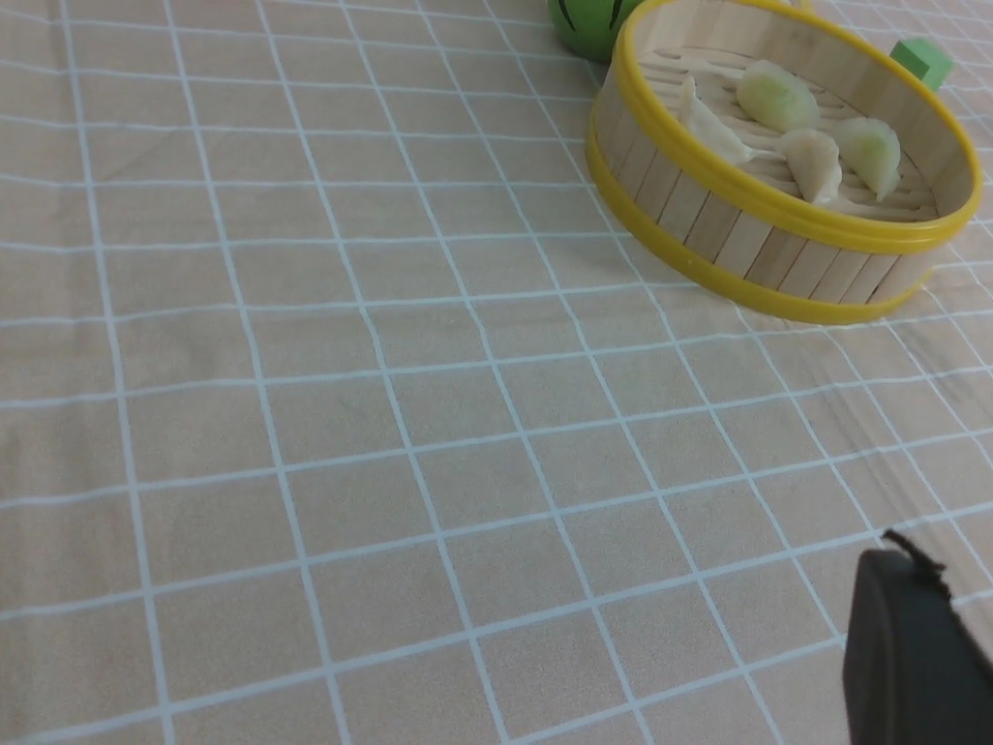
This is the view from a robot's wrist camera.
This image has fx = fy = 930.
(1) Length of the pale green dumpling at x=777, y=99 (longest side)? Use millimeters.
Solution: approximately 57 millimeters
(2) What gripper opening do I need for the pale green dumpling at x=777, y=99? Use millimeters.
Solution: approximately 38 millimeters
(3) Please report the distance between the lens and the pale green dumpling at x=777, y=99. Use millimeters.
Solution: approximately 592 millimeters
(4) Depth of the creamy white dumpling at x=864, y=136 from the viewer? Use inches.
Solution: approximately 22.3 inches
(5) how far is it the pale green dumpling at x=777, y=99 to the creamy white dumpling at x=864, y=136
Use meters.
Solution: approximately 0.062 meters
